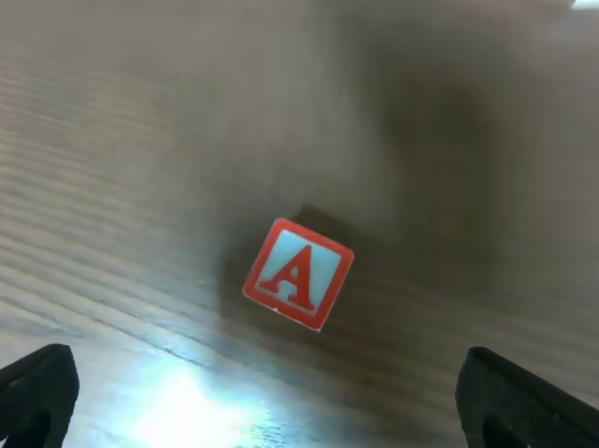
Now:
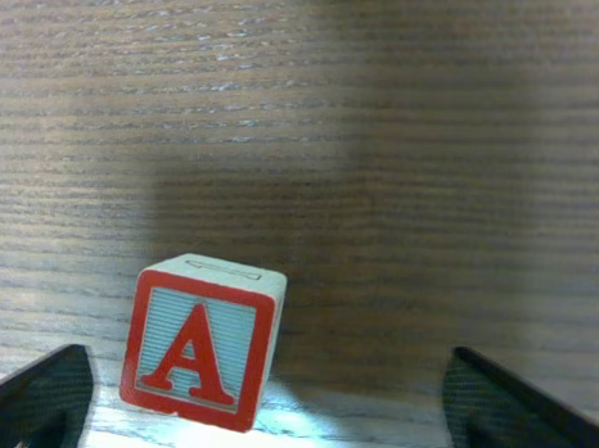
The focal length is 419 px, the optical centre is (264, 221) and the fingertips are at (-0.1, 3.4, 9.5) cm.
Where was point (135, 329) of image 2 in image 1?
[264, 252]
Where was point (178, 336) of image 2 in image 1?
[289, 262]
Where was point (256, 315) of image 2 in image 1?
[340, 260]
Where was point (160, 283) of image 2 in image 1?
[287, 227]
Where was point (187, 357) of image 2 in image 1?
[292, 275]
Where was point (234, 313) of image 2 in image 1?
[328, 256]
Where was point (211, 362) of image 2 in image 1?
[306, 281]
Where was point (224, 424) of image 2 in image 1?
[305, 321]
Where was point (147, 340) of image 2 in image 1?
[270, 261]
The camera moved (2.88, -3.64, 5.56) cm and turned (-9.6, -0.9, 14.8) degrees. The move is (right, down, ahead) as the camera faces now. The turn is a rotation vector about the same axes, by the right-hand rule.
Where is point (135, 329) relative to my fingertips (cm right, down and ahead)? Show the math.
In image 1: (264, 252)
Lens distortion: small
Corrected for the turn = (264, 252) rotated by (9.6, 0.9, -14.8) degrees = (269, 181)
Disparity in y = 181 - 329 = -148 px
Pixels from centre = 181 - 221 = -40 px
Depth = (focal length * move down - pixels from centre * move ahead) / disparity = (419 * (-3.64) - (-40) * 5.56) / (-148) = (-1525.16 - (-222.4)) / (-148) = -1302.76 / (-148) = 8.8 cm
Right of the camera = (x - centre x) * depth / focal length = (135 - 264) * 8.8 / 419 = -2.7 cm
Down from the camera = (y - centre y) * depth / focal length = (329 - 221) * 8.8 / 419 = 2.3 cm
From the fingertips = (right, down, depth) - fingertips = (-2.7, 2.3, 8.8) - (-0.1, 3.4, 9.5) = (-2.6, -1.1, -0.7) cm
Between the fingers? maybe
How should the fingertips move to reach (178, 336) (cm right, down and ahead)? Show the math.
In image 1: (289, 262)
Lens distortion: small
Corrected for the turn = (289, 262) rotated by (9.6, 0.9, -14.8) degrees = (296, 184)
Disparity in y = 184 - 336 = -152 px
Pixels from centre = 184 - 221 = -37 px
Depth = (focal length * move down - pixels from centre * move ahead) / disparity = (419 * (-3.64) - (-37) * 5.56) / (-152) = (-1525.16 - (-205.72)) / (-152) = -1319.44 / (-152) = 8.7 cm
Right of the camera = (x - centre x) * depth / focal length = (178 - 264) * 8.7 / 419 = -1.8 cm
Down from the camera = (y - centre y) * depth / focal length = (336 - 221) * 8.7 / 419 = 2.4 cm
From the fingertips = (right, down, depth) - fingertips = (-1.8, 2.4, 8.7) - (-0.1, 3.4, 9.5) = (-1.7, -1.0, -0.8) cm
Between the fingers? maybe
